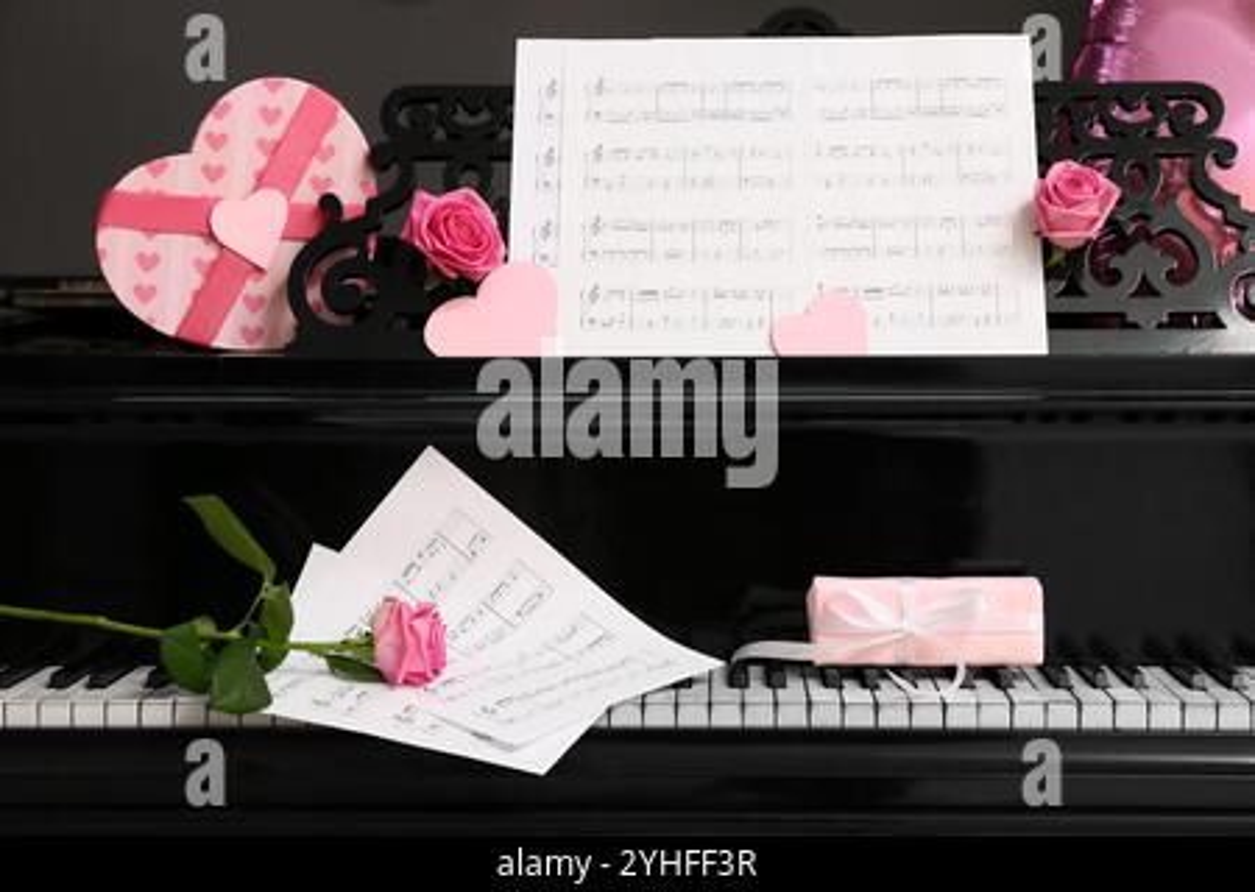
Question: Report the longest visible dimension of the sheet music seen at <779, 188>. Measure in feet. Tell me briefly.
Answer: Around 1.3 ft long.

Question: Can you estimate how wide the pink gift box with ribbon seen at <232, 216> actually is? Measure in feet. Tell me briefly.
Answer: Looks like 0.8 ft.

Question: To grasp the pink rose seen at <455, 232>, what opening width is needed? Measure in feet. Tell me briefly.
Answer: Somewhere near 0.3 ft.

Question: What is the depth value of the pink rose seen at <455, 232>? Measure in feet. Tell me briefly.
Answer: About 5.9 ft.

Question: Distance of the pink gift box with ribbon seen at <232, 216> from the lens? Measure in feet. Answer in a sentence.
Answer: That's 6.1 ft.

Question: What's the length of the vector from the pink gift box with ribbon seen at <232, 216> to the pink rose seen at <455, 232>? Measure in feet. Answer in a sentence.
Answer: My estimate is 0.6 ft.

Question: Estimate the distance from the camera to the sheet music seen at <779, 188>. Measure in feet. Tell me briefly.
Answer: 6.1 ft from the camera.

